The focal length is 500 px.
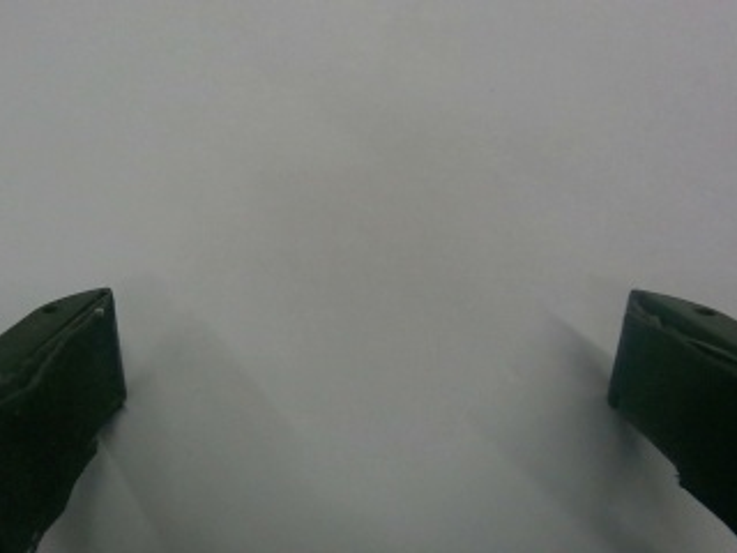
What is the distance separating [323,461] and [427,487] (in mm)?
21

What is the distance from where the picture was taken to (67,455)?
0.220 feet

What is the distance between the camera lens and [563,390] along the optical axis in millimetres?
111

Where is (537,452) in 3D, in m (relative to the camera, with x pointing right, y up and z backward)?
(0.034, -0.036, -0.105)

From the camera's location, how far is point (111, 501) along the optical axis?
9.0cm

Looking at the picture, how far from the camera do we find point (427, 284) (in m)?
0.118

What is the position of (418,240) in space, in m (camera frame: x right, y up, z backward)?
(0.012, 0.009, -0.123)

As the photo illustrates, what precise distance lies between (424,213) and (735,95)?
0.102 metres

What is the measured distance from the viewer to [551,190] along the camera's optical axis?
0.437 feet

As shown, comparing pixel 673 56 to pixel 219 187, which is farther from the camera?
pixel 673 56

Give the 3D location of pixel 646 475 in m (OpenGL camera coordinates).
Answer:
(0.055, -0.040, -0.105)

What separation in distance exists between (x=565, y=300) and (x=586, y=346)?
0.011m

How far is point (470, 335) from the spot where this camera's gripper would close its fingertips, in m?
0.025

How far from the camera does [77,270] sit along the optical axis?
0.355 feet

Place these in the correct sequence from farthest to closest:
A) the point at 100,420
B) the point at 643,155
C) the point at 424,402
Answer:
the point at 643,155 → the point at 424,402 → the point at 100,420

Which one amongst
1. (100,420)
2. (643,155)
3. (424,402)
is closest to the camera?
(100,420)

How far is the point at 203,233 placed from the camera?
0.382ft

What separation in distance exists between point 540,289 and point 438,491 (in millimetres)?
52

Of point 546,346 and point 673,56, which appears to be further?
point 673,56

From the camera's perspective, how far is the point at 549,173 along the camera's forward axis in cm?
13.5

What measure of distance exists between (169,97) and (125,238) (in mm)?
44

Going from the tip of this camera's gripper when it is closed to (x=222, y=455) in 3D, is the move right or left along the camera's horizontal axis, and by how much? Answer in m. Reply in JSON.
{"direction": "left", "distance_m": 0.027}

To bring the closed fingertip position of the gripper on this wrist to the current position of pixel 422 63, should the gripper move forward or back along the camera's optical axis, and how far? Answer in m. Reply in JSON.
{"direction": "forward", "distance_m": 0.034}

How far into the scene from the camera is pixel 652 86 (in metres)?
0.152

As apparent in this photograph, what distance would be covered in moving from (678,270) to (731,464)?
0.225 feet

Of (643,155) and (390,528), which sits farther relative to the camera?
(643,155)

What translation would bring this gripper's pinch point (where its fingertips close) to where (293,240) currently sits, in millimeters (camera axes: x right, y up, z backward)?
(-16, 17, -6)
